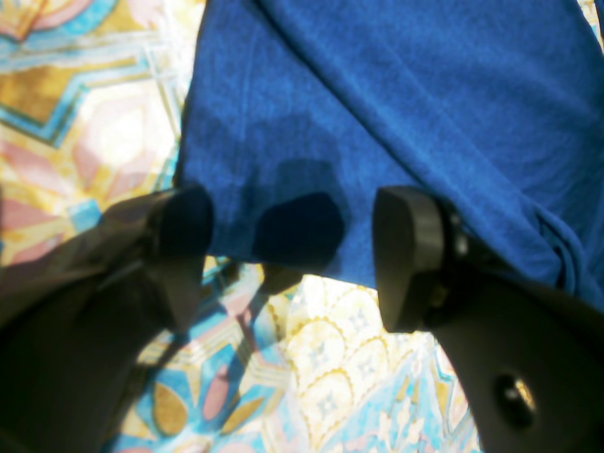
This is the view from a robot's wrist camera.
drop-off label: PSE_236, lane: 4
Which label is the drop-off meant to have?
PSE_236
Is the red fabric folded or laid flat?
There's no red fabric, it's blue
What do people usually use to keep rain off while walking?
An umbrella
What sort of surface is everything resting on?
A colourful patterned surface
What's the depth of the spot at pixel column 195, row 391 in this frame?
It's about 11.7 centimetres away.
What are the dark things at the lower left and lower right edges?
They're the gripper's dark, blurry fingers.
